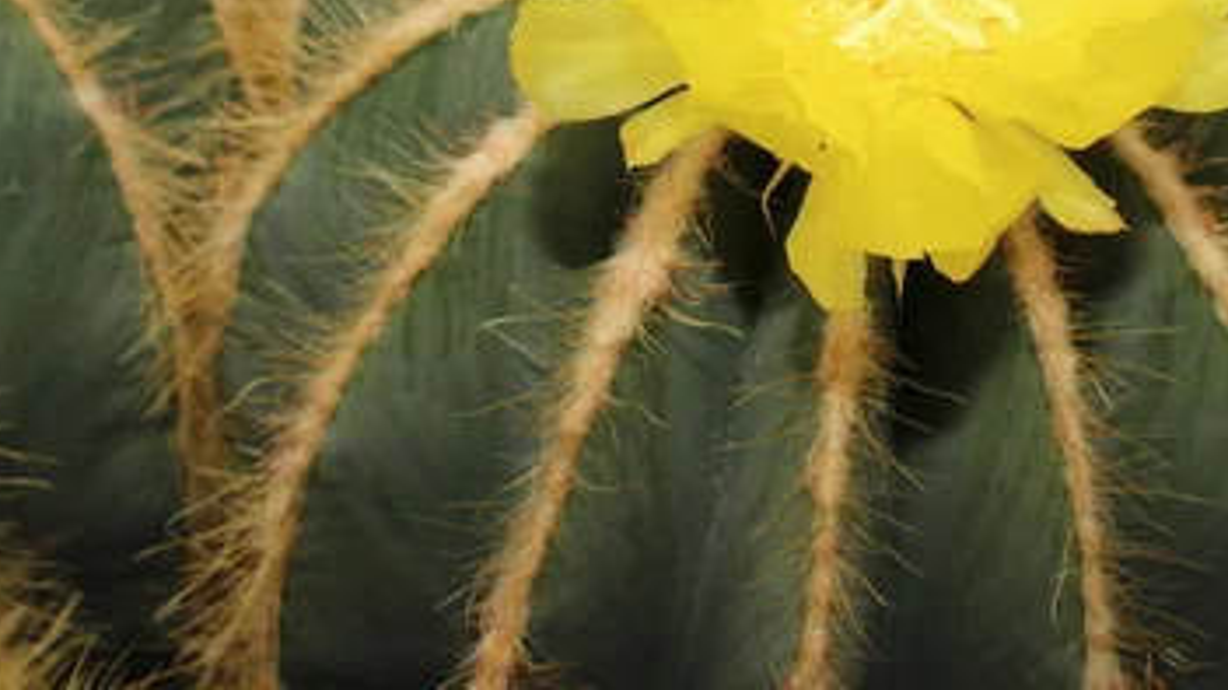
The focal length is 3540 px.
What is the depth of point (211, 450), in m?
0.26
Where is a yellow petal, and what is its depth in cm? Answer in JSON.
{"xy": [939, 180], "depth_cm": 22.0}
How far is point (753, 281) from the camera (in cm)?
23.7
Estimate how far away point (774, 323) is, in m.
0.23
